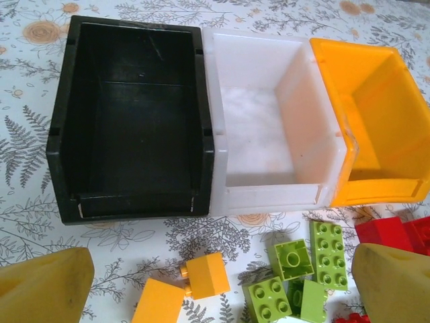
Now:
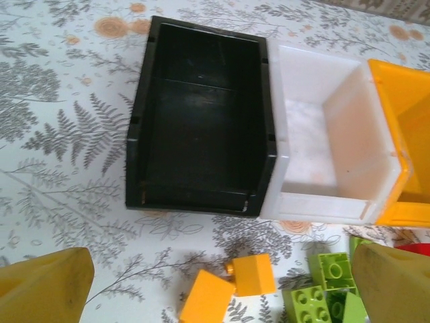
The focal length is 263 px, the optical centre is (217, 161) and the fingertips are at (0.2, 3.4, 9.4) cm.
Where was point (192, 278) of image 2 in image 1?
[143, 288]
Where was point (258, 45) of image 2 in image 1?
[191, 36]
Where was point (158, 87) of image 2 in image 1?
[99, 90]
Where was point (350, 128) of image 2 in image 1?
[299, 112]
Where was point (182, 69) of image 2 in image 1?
[120, 69]
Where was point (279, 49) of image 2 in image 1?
[214, 38]
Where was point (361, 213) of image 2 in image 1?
[315, 197]
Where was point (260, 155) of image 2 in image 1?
[199, 151]
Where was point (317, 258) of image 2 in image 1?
[274, 248]
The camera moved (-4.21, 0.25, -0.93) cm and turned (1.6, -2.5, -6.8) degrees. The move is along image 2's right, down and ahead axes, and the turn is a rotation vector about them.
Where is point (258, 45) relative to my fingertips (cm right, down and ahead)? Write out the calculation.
In image 1: (191, 36)
Lens distortion: small
Corrected for the turn = (191, 36) rotated by (-1.6, 2.5, 6.8) degrees = (217, 44)
Disparity in x = 217 − 258 = -41 px
Pixels from centre = 217 − 217 = 0 px
Depth = (focal length × move right − pixels from centre × move ahead) / disparity = (263 × (-4.21) − 0 × (-0.93)) / (-41) = (-1107.23 − 0) / (-41) = -1107.23 / (-41) = 27.0 cm
Right of the camera ≈ 4.3 cm
Down from the camera ≈ -12.1 cm
Offset = (right, down, depth) − fingertips = (4.3, -12.1, 27.0) − (0.2, 3.4, 9.4) = (4.1, -15.5, 17.6) cm
Between the fingers? no
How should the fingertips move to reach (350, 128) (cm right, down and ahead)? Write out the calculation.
In image 1: (299, 112)
Lens distortion: small
Corrected for the turn = (299, 112) rotated by (-1.6, 2.5, 6.8) degrees = (316, 130)
Disparity in x = 316 − 350 = -34 px
Pixels from centre = 316 − 217 = 99 px
Depth = (focal length × move right − pixels from centre × move ahead) / disparity = (263 × (-4.21) − 99 × (-0.93)) / (-34) = (-1107.23 − (-92.07)) / (-34) = -1015.16 / (-34) = 29.9 cm
Right of the camera = (x − centre x) × depth / focal length = (350 − 217) × 29.9 / 263 = 15.1 cm
Down from the camera = (y − centre y) × depth / focal length = (128 − 161) × 29.9 / 263 = -3.8 cm
Offset = (right, down, depth) − fingertips = (15.1, -3.8, 29.9) − (0.2, 3.4, 9.4) = (14.9, -7.2, 20.5) cm
Between the fingers? no
